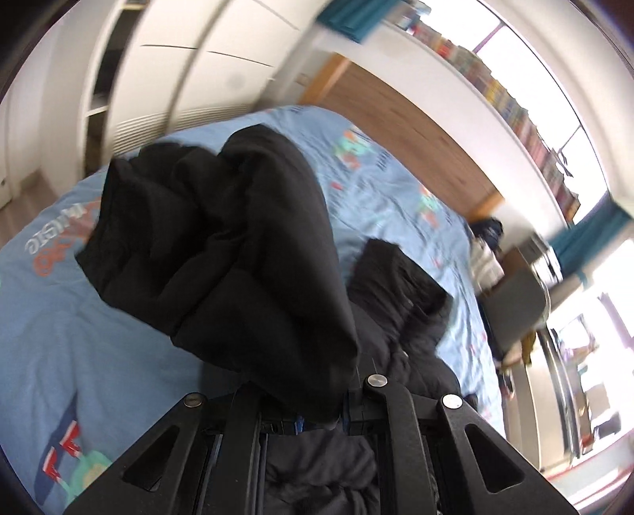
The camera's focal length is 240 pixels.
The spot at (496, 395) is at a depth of sixty-five centimetres.
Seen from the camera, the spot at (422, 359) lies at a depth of forty-six centimetres.
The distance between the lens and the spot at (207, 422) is six centimetres.
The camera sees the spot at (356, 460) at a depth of twenty-four centimetres.
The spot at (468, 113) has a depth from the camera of one hundred seventeen centimetres.
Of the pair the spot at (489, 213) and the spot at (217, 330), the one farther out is the spot at (489, 213).
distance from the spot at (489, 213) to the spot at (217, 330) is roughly one hundred ninety-six centimetres
